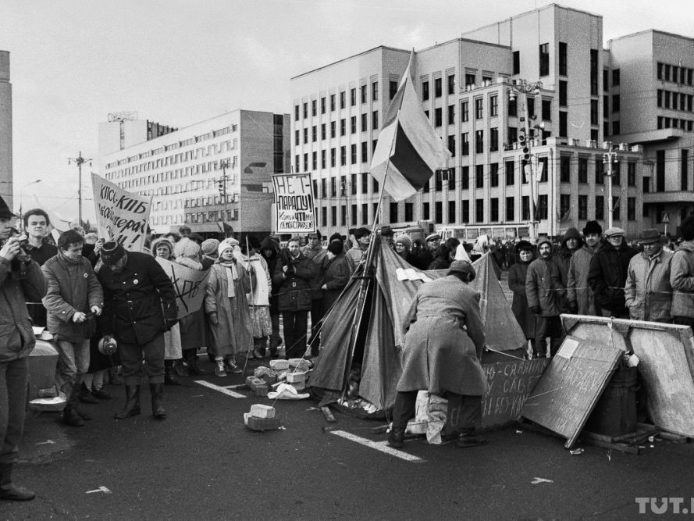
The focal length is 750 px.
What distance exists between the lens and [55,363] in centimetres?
659

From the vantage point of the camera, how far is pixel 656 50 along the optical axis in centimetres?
7810

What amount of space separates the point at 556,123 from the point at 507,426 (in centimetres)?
6817

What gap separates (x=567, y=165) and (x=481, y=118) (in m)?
9.70

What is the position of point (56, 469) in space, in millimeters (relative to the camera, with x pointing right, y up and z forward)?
(-2461, -1767, 6306)

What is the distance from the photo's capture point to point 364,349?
8.63 meters

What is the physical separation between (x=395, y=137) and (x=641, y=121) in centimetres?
7858

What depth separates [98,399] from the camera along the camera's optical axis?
9.22 m

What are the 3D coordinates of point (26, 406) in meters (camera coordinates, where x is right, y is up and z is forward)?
(-2.52, -1.15, 5.84)

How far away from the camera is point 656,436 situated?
7.21 meters

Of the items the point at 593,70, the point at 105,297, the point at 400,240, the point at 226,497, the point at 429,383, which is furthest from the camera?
the point at 593,70

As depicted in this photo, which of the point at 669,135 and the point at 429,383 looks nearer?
the point at 429,383

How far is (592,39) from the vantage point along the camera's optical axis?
7434 cm

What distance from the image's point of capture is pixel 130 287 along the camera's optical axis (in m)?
8.24

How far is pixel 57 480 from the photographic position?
19.6 feet

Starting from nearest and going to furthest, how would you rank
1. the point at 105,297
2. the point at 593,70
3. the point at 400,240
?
the point at 105,297 < the point at 400,240 < the point at 593,70

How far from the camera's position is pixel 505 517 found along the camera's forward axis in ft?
17.1

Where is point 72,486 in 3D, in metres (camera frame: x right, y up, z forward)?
(-2.16, -1.77, 5.85)

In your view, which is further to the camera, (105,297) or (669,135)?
(669,135)

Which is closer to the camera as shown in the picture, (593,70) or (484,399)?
(484,399)

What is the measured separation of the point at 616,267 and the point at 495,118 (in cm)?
6152

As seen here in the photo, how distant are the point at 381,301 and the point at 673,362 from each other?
3150 mm

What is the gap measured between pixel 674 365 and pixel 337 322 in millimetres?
3707
